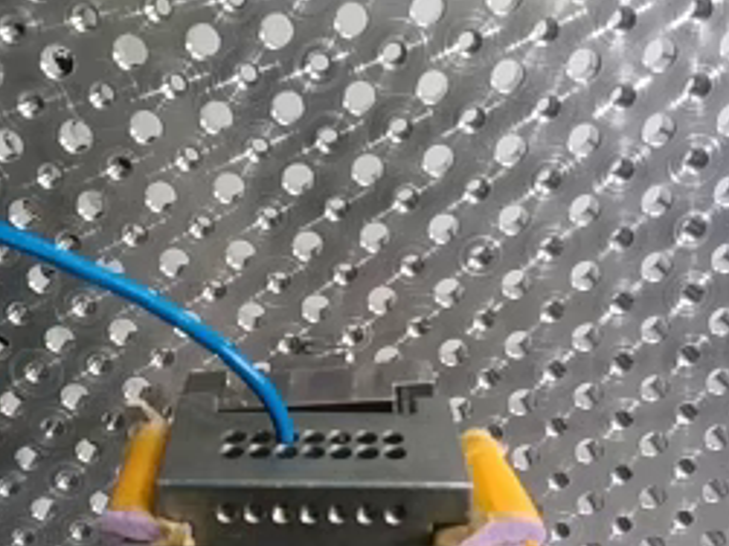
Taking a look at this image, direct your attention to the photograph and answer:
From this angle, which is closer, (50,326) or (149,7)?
(149,7)

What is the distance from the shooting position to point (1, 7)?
0.233 meters

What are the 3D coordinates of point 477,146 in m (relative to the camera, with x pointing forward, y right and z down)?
(0.251, 0.032, -0.035)

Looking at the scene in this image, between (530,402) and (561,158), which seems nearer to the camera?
(561,158)

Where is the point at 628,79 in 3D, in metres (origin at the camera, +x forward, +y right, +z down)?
(0.247, 0.071, -0.052)

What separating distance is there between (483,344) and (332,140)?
78 millimetres

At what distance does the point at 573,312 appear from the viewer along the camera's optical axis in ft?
0.883

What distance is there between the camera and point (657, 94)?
0.249 metres

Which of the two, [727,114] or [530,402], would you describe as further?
[530,402]

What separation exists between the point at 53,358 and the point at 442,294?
4.82 inches

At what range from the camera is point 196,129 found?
24.6 centimetres

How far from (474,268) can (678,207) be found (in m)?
0.059

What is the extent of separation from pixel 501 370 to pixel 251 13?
12.9cm

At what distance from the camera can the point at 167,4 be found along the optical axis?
23.5cm

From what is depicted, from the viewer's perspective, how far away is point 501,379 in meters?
0.275

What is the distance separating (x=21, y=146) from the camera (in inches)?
9.65

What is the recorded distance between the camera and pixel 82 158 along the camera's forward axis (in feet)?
0.809
